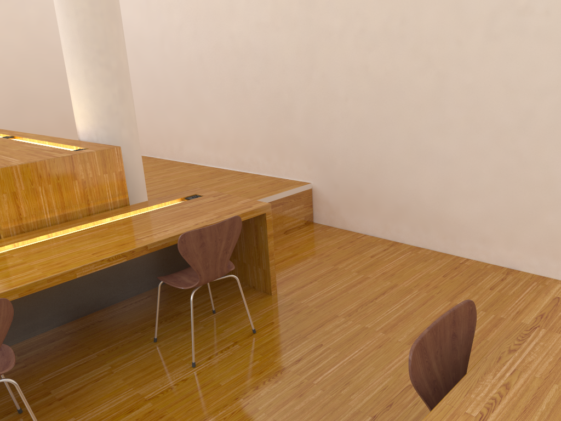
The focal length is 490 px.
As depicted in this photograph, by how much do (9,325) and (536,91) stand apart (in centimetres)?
300

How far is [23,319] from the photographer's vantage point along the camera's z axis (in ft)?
9.01

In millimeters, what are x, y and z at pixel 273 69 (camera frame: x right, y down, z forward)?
(-67, -1278, 4400)

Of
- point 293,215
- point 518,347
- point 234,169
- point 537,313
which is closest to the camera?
point 518,347

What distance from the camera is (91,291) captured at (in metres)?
3.01

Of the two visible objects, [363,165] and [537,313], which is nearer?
[537,313]

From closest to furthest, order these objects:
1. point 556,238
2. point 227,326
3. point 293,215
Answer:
point 227,326, point 556,238, point 293,215

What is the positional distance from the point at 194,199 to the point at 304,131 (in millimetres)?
1518

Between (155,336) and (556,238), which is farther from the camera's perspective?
(556,238)

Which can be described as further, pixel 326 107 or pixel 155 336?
pixel 326 107

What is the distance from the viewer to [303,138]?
435 centimetres

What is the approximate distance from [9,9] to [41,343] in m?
4.66

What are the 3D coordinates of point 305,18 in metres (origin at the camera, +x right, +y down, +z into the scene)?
(0.21, -1.58, 4.00)

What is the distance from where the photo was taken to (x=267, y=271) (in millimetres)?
3088

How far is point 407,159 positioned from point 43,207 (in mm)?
2502

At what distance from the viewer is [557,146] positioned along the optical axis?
291 centimetres

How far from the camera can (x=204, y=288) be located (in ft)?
10.8

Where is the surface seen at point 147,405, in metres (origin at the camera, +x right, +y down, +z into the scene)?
(-0.59, 0.87, 2.16)

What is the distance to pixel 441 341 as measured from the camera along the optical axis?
1391 millimetres

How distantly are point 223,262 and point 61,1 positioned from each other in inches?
84.1

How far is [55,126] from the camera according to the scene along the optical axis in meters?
6.25

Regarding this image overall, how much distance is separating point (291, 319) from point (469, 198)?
1.55m

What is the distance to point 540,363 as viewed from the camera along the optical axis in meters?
1.31
